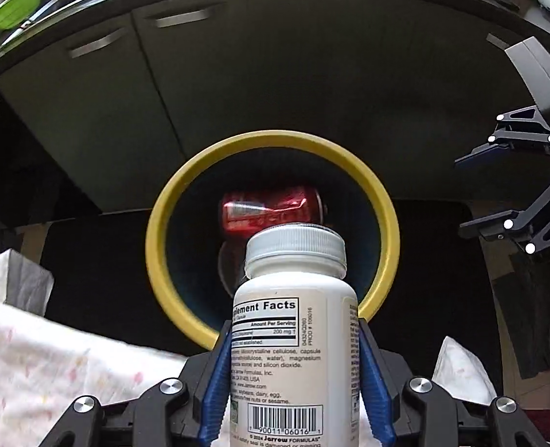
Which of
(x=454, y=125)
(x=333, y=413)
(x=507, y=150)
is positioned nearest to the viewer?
(x=333, y=413)

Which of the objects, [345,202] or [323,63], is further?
[323,63]

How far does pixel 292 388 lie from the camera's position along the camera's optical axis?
77 mm

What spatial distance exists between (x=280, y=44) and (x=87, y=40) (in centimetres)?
36.0

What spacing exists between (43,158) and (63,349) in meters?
0.76

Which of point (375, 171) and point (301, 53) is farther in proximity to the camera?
point (375, 171)

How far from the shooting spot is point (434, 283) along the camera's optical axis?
860 mm

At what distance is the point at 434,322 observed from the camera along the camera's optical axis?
80.4cm

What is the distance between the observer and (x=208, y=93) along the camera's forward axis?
56.5 cm

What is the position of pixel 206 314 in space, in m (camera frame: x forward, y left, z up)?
(0.262, 0.063, -0.082)

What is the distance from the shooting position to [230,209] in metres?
0.32

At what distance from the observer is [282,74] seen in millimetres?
530

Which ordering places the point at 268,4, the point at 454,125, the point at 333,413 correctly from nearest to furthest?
the point at 333,413, the point at 268,4, the point at 454,125

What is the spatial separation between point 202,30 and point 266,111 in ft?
0.77

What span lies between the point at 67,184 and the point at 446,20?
1070 mm

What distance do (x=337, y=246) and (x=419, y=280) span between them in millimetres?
892

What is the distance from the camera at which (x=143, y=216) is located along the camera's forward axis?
98.9cm

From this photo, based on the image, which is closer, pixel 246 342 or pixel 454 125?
pixel 246 342

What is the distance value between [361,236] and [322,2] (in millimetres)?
385

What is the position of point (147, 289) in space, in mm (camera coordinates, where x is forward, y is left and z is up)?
(868, 403, -198)

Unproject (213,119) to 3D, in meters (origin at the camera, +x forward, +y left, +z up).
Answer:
(0.633, 0.138, 0.233)

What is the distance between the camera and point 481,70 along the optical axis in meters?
0.46

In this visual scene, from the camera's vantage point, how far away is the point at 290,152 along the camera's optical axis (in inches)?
12.73
